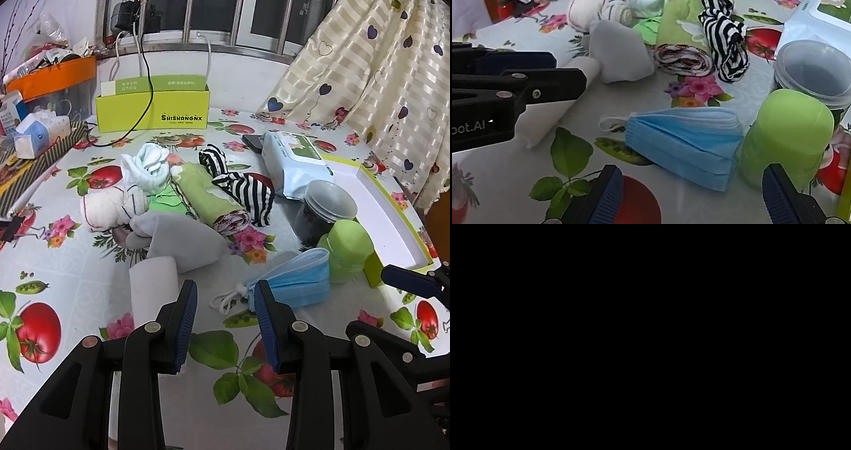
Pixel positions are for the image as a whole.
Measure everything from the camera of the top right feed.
> Could you estimate how far the green bottle near (787, 138) is from the camera?
15 cm
> Planning a pinch grasp: is the mask near (687, 142) narrower than the 9.5 cm finger gap?
yes
> Let me know the depth of the mask near (687, 142).
18 cm
